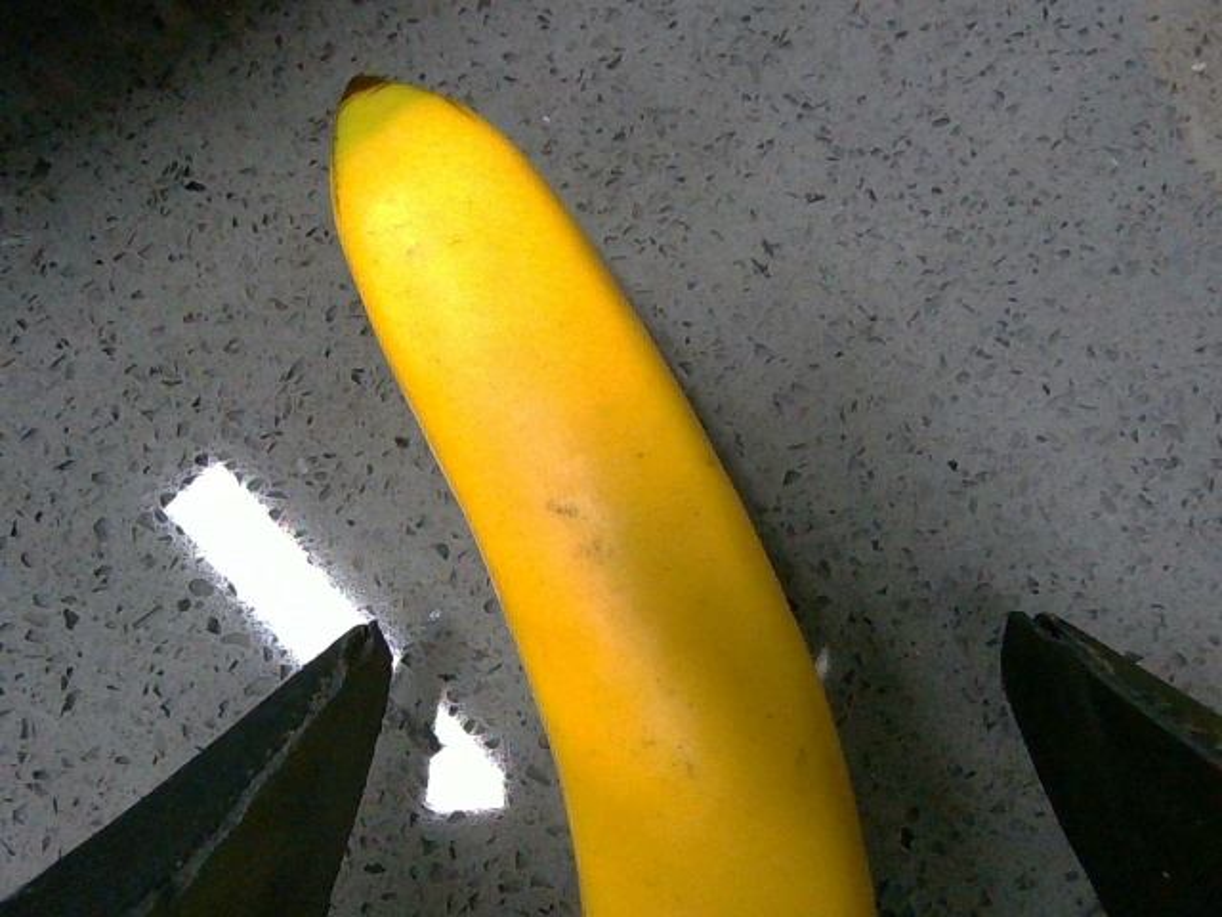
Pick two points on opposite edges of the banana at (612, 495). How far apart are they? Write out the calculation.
Real span ~ 3.5 cm
Opposite edges: (479, 545), (716, 458)
Span in pixels = sqrt((716 - 479)**2 + (545 - 458)**2) = 252 px
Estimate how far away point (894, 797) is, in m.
0.125
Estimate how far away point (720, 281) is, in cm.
14.3
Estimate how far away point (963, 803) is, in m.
0.125
